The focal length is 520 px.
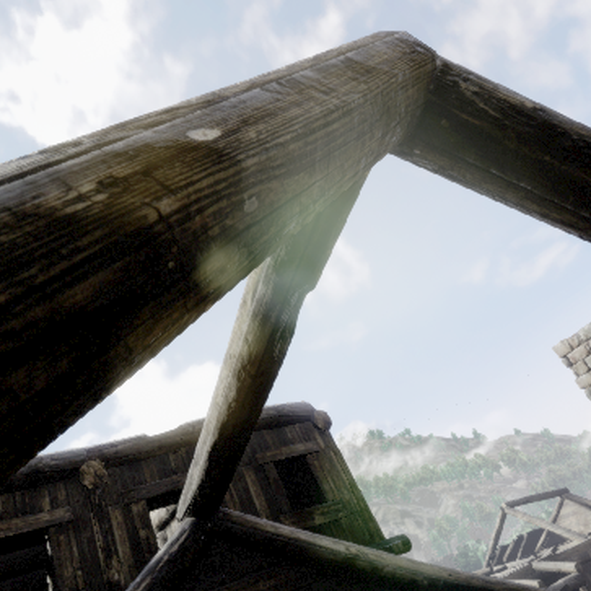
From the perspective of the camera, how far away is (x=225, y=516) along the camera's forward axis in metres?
5.44

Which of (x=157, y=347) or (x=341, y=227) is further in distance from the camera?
(x=341, y=227)

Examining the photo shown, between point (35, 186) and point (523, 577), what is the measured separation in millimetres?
29496

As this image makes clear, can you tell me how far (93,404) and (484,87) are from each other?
2147mm

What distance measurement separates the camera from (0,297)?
2.12 ft

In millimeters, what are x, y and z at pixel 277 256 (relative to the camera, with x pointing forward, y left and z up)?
(3036, 118, 225)

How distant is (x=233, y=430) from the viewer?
427cm

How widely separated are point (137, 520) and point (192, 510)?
2.70m

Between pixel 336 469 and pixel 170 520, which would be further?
pixel 170 520

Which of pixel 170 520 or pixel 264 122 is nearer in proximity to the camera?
pixel 264 122

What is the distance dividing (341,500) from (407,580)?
140 inches

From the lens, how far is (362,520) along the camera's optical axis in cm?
923

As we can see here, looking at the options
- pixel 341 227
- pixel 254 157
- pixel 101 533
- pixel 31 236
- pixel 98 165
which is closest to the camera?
pixel 31 236

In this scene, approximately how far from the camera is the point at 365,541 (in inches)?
354

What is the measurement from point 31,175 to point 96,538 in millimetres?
7690

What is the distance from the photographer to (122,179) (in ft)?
2.92

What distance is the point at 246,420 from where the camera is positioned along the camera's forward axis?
4.19 m

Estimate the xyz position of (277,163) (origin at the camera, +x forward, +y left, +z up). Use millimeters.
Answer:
(1217, 47, 303)

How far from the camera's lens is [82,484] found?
7.47m

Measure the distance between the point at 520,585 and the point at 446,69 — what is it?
20.2 feet

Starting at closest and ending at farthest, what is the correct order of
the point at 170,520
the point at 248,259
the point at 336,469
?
the point at 248,259, the point at 336,469, the point at 170,520

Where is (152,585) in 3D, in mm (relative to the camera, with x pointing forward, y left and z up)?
(4645, 1346, -2692)

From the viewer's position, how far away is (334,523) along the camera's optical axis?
8.94 m
